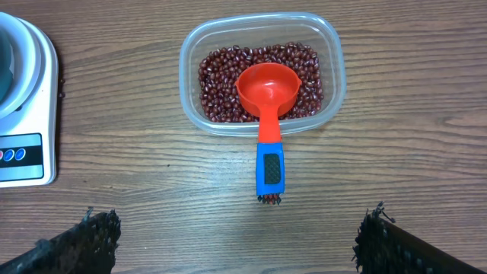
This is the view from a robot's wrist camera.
fingertip-to-bowl at (x=261, y=30) displacement = Right by 19 millimetres, up by 65 millimetres and forward by 205 millimetres.
up/down move to align with the orange scoop (tool frame) = Up by 8 millimetres.
sideways alignment to the blue handle at (x=269, y=170) = Right by 22 millimetres.
the orange scoop left/right from fingers = Right by 29 millimetres.
forward gripper travel left to the blue handle at (x=269, y=170) = 99 millimetres.
